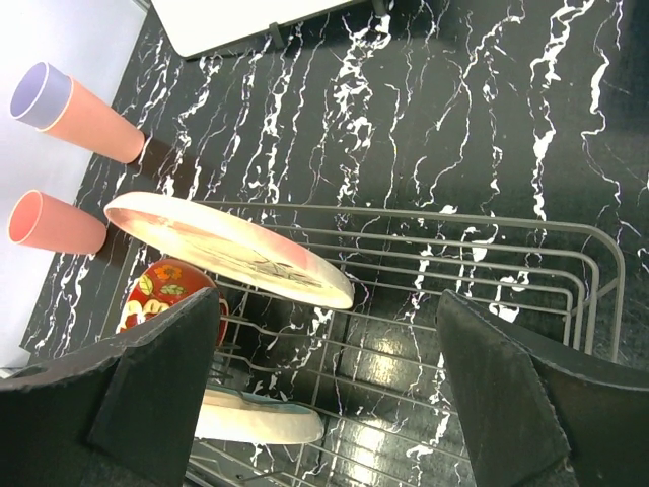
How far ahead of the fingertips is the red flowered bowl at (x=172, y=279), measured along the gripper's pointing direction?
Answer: 131mm
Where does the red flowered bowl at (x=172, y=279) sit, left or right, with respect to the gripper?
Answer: left
